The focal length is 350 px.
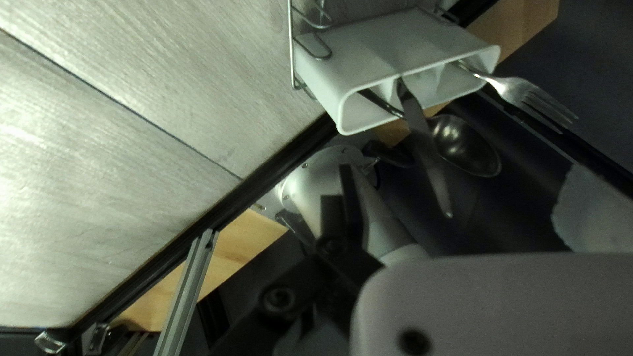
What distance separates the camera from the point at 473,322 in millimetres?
69

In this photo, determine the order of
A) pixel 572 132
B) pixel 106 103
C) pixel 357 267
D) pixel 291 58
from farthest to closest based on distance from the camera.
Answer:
pixel 572 132 > pixel 291 58 > pixel 106 103 > pixel 357 267

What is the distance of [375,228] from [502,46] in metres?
0.302

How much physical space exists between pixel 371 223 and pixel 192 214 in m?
0.207

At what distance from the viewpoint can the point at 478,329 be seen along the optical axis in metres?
0.068

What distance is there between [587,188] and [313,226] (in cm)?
34.5

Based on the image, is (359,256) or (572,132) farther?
(572,132)

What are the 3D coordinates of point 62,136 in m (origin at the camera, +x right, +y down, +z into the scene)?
(-0.198, -0.031, 0.281)

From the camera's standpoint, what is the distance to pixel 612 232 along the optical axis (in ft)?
0.401

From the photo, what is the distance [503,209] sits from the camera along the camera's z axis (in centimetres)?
61.1

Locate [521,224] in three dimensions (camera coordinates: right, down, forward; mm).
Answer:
(347, 80, 592)

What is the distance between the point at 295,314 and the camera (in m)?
0.095

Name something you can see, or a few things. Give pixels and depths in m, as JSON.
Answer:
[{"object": "tined steel fork", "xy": [521, 91], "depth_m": 0.305}, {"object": "white plastic holder", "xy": [396, 52], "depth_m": 0.276}]

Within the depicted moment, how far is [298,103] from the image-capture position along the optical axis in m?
0.373

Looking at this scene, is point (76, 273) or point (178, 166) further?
point (76, 273)

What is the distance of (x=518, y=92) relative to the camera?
0.307 m

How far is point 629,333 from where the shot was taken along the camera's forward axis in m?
0.066

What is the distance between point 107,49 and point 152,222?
204 mm
